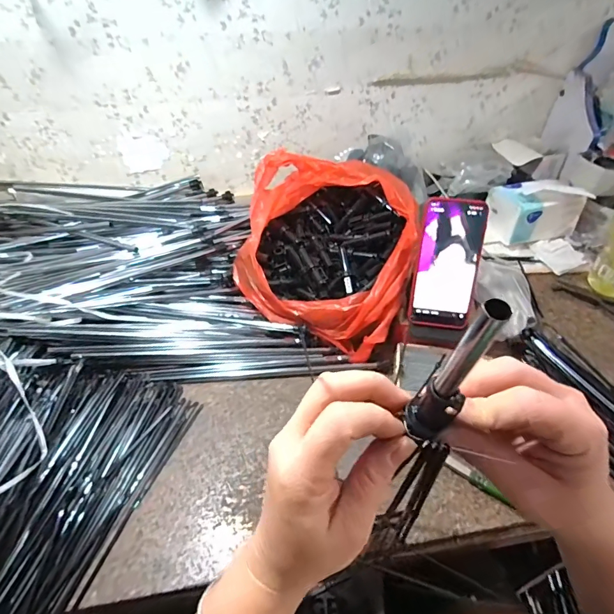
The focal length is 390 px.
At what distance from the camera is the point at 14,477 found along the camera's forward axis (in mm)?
405

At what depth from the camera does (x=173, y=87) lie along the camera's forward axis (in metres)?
0.661

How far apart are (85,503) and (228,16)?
2.269 ft

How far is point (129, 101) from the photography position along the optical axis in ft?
2.174

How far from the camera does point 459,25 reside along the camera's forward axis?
68.2 centimetres

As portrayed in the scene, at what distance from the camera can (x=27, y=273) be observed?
55.7 centimetres

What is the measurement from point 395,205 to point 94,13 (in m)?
0.522

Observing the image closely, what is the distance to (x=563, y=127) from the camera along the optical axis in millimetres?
797

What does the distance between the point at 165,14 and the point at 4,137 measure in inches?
13.61

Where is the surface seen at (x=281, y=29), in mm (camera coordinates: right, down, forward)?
(-41, -446, 630)

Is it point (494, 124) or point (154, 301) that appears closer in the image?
point (154, 301)

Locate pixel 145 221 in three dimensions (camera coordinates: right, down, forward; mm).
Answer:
(-284, -151, 691)

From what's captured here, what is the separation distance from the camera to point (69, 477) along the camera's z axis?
0.421 metres

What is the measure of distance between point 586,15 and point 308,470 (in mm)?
945

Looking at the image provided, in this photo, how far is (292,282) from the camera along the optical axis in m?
0.583

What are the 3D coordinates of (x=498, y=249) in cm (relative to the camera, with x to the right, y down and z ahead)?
(35.8, -10.8, 73.6)

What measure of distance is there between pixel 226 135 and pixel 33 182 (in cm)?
36.1

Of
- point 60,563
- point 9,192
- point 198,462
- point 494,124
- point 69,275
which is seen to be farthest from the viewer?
point 494,124

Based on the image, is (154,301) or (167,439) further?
(154,301)

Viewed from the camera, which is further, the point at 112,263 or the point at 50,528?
the point at 112,263

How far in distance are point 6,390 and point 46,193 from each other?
1.387ft

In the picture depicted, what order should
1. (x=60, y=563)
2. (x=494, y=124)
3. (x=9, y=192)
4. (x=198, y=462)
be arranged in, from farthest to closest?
(x=494, y=124), (x=9, y=192), (x=198, y=462), (x=60, y=563)

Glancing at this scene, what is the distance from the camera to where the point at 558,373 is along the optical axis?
52.9 centimetres
